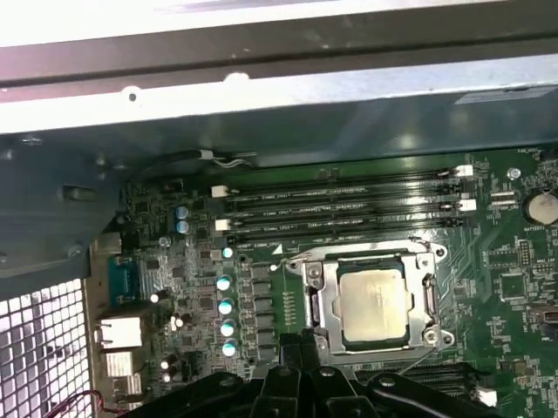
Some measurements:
Input: Find how much deeper point 308,187 is than point 204,91 in this image.
Output: ~147mm.
Input: What is the depth value of point 268,90?
Output: ~74mm.
Input: Range to point 173,90?
Output: ~74mm.
Input: Point 465,147 is how far from the camera?
Output: ~217mm.
Input: Which is the more distant of point 524,56 and point 365,220?
Output: Point 365,220.
Input: How far is point 465,147 from point 524,56?
Output: ~159mm.
Input: What is the distance between point 365,220 and point 308,187, measured point to point?
Output: ~42mm.
